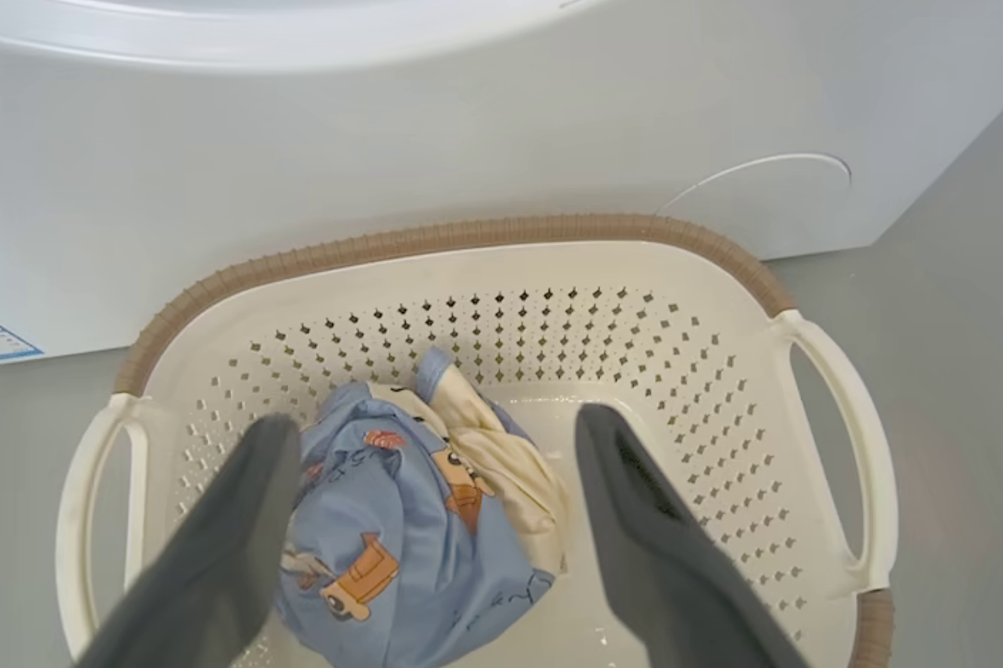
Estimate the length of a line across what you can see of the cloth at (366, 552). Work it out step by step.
Actual size ≈ 10.3 cm
Opposite edges: (283, 617), (469, 472)
Size in the image = sqrt((469 - 283)^2 + (617 - 472)^2) = 236 px
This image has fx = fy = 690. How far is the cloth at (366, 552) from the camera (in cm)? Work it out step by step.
Depth = focal length * actual size / size in the image = 690 * 10.3 / 236 = 30.1 cm
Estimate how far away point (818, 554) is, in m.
0.259
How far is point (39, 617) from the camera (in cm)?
36.6
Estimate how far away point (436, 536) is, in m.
0.296
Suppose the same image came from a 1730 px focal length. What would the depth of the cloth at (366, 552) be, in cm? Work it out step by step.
Depth = focal length * actual size / size in the image = 1730 * 10.3 / 236 = 75.5 cm
